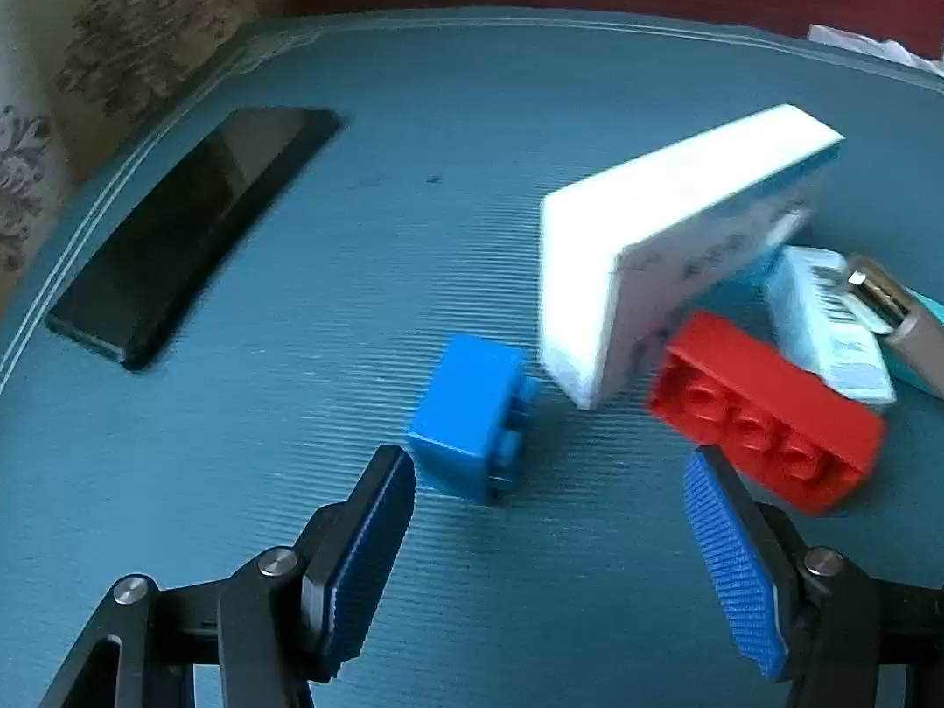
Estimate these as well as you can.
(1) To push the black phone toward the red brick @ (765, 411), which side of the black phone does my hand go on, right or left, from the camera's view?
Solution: left
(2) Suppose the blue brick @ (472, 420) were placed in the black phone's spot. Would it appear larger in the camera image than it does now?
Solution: no
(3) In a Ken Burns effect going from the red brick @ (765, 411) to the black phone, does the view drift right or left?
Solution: left
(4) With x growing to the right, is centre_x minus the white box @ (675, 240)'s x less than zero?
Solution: yes
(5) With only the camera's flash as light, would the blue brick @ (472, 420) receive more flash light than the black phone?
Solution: yes
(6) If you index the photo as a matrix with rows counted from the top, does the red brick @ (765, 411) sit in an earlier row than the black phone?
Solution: no
